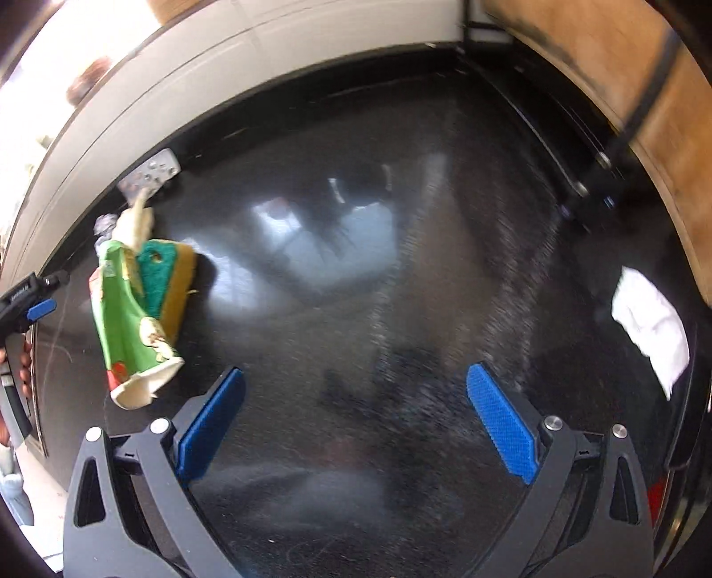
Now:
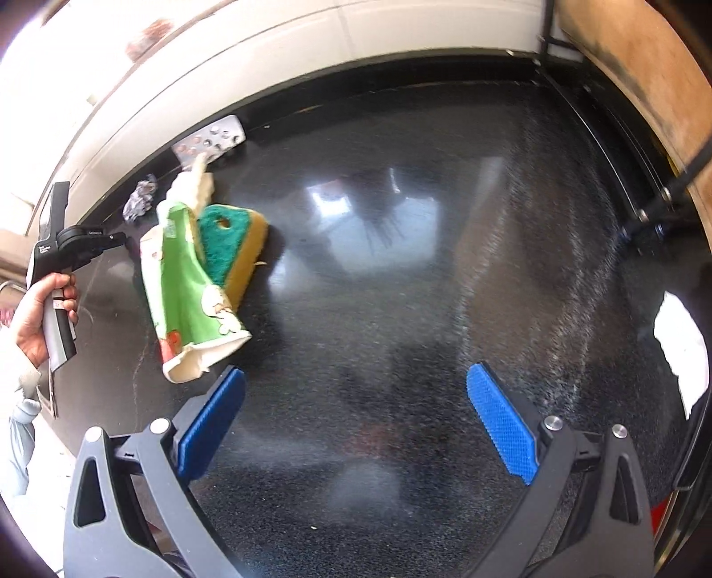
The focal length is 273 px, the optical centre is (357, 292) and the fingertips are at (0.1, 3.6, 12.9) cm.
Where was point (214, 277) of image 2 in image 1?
[151, 309]
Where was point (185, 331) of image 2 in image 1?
[130, 361]
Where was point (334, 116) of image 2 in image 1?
[261, 137]
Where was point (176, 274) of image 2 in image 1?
[117, 310]
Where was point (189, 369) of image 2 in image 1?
[139, 396]
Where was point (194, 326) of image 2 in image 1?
[136, 356]
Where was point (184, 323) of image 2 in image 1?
[129, 353]
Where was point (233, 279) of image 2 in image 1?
[166, 310]
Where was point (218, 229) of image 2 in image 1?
[152, 263]
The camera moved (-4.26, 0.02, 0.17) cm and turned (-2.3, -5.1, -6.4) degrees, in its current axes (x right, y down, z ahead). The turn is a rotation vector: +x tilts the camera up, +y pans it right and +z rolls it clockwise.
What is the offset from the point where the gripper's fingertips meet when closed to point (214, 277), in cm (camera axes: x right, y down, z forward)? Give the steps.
In image 1: (151, 309)
Lens distortion: too large to triangulate
Depth ≈ 19.1 cm
Right of the camera ≈ -11.2 cm
Down from the camera ≈ -1.2 cm
From the fingertips = (right, down, depth) - fingertips = (-11.2, -1.2, 19.1) - (0.1, 3.6, 12.9) = (-11.3, -4.8, 6.2) cm
Between the fingers? no
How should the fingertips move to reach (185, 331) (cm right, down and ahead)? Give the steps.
In image 1: (130, 361)
Lens distortion: too large to triangulate
Depth ≈ 16.3 cm
Right of the camera ≈ -12.2 cm
Down from the camera ≈ 2.8 cm
From the fingertips = (right, down, depth) - fingertips = (-12.2, 2.8, 16.3) - (0.1, 3.6, 12.9) = (-12.3, -0.8, 3.4) cm
Between the fingers? no
